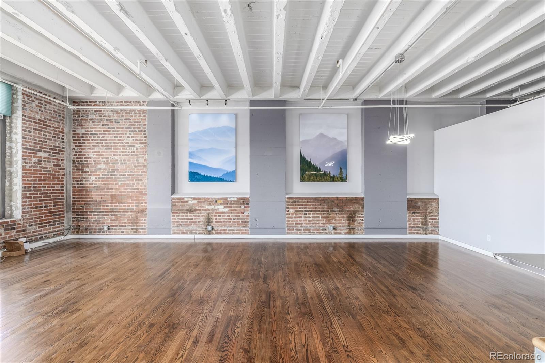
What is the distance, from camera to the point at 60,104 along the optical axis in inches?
208

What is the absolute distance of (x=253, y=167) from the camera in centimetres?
559

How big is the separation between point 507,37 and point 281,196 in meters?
4.49

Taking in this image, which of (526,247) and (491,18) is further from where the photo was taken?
(526,247)

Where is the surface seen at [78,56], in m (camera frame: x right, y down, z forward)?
(-2.96, -1.92, 3.45)

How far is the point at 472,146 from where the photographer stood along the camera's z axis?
4.64m

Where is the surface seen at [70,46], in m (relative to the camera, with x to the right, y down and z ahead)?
(-2.84, -1.90, 3.17)

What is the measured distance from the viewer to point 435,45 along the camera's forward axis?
3.48 m

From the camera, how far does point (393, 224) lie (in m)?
5.55

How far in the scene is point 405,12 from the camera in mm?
2887

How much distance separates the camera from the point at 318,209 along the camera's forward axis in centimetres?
559

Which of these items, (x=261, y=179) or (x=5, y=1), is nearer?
(x=5, y=1)

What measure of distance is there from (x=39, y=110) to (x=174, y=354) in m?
5.94

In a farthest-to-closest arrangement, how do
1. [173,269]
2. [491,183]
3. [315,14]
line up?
[491,183], [173,269], [315,14]

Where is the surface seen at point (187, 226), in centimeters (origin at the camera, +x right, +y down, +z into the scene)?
(-212, 111, 561)

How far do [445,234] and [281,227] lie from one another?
3.86 meters

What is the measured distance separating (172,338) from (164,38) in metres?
3.95

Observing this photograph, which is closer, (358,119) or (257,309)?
(257,309)

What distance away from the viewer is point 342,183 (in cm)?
578

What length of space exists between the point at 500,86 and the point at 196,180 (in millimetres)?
7140

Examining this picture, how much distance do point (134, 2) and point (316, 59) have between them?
8.33 ft

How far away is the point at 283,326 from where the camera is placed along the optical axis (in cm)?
215

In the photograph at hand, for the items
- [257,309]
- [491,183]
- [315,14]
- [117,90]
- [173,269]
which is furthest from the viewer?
[117,90]
